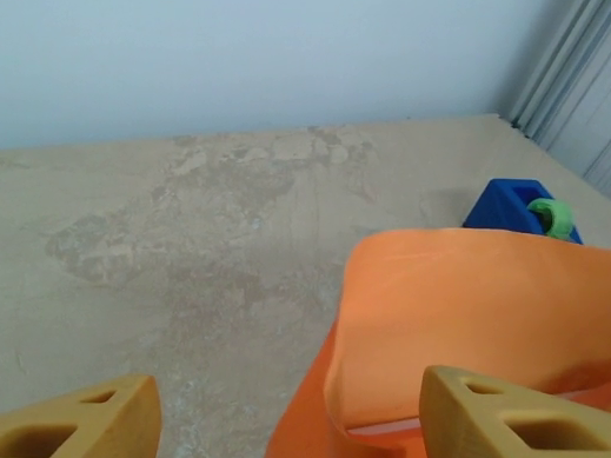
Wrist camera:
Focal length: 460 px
How much greater is the camera distance to the spot at pixel (x=258, y=252) than to the spot at pixel (x=183, y=338)? Roughly is fine.
Answer: ~79 millimetres
Distance from camera to the spot at pixel (x=586, y=217) minus distance to the spot at pixel (x=362, y=220): what is it? Roughly is fine.
Answer: ~104 millimetres
What depth would a depth sensor at the camera report for the spot at pixel (x=257, y=317)? Roughly is fine.
Answer: ~353 millimetres
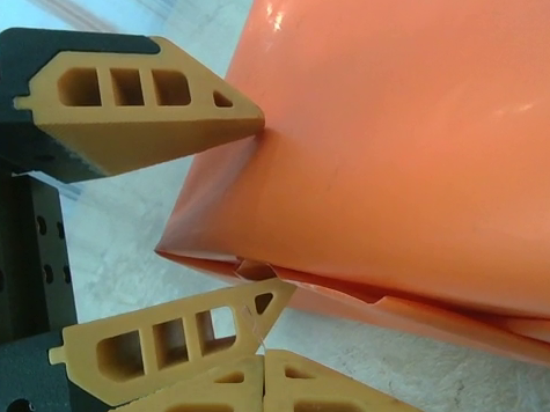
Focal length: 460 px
Distance from camera to the spot at pixel (x=184, y=250) minus distance to the spot at pixel (x=347, y=113): what is it? Roughly is fine.
Answer: ~39 millimetres
What depth would a depth sensor at the camera report for the spot at pixel (x=154, y=159)? Roughly is fine.
Answer: ~149 millimetres
